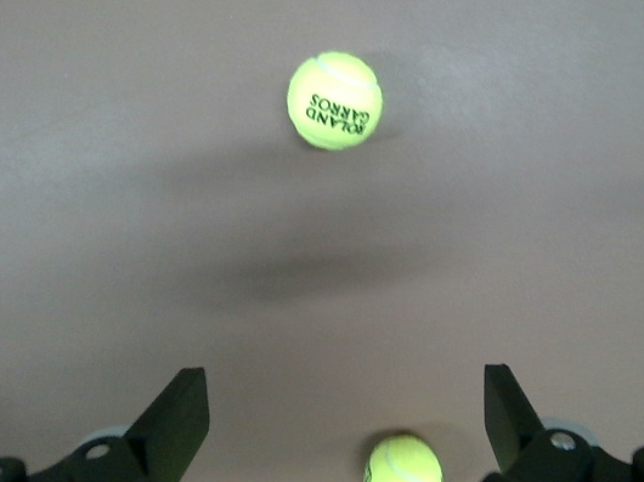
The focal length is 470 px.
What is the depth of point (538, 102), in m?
0.372
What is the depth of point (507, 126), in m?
0.376
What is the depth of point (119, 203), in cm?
39.1
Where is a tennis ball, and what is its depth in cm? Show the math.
Pixel: (334, 96)
Edges: (317, 56), (351, 146)
Size in pixels = √((351 − 317)² + (146 − 56)²) = 96 px
Actual size ≈ 6.7 cm
Distance from the camera = focal length × actual size ÷ size in pixels = 470 × 6.7 ÷ 96 = 32.8 cm
